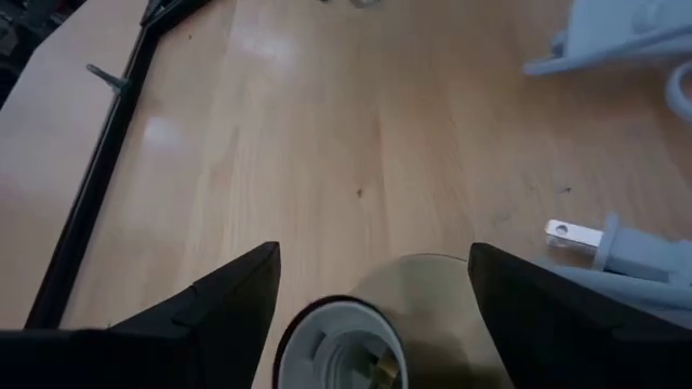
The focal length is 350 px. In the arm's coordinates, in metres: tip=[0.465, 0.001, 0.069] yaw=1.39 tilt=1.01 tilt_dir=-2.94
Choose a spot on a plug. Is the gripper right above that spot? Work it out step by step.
Plug: pixel (606, 243)
Where the gripper would land: (441, 301)
Error right in the picture ≈ 0.065 m
Error up in the picture ≈ 0.012 m
Picture right, in the arm's axes = (cos(yaw), sin(yaw)) = (cos(1.39), sin(1.39)) = (0.180, 0.984)
Picture up, in the arm's axes = (-sin(yaw), cos(yaw)) = (-0.984, 0.180)
Move = error right × picture right + error up × picture up = 0.065 × (0.180, 0.984) + 0.012 × (-0.984, 0.180) = (0.000, 0.066) m
New position = tip + move = (0.465, 0.001) + (0.000, 0.066) = (0.465, 0.067) m
Length of the move = √(0.000² + 0.066²) = 0.066 m
Lined up (within 0.02 m)? 0.066 ≥ 0.02, so no
